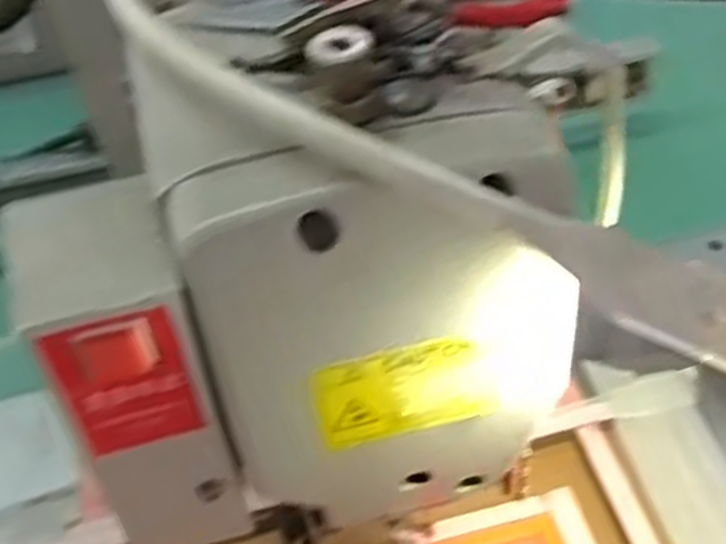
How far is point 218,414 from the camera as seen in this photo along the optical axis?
28.4 centimetres

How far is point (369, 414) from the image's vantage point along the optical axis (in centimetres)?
29.1

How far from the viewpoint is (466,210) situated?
0.248 meters

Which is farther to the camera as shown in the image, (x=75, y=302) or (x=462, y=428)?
(x=462, y=428)

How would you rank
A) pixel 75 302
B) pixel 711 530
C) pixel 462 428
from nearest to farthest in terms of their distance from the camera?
pixel 75 302 < pixel 462 428 < pixel 711 530

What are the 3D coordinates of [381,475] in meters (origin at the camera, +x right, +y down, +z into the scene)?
(0.006, 0.071, 0.321)

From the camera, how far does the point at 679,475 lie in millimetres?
465

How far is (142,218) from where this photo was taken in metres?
0.263

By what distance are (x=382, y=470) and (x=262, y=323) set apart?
3.33 inches

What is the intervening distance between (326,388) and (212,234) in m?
0.060

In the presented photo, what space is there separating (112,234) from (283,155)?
0.169 ft

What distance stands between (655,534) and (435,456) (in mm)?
171

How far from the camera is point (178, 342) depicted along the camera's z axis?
26.1 centimetres

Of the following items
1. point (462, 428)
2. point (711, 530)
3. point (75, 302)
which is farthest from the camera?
point (711, 530)

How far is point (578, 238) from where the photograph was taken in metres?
0.254

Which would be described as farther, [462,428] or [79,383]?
[462,428]

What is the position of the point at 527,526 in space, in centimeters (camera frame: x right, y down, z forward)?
(8.1, 12.5, 44.8)

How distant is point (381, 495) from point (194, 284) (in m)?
0.118

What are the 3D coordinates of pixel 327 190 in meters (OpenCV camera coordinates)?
(-0.009, -0.020, 0.247)

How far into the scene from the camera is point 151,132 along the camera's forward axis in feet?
0.919

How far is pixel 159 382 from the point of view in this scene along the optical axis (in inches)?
10.62

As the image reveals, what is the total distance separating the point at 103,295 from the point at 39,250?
0.94 inches
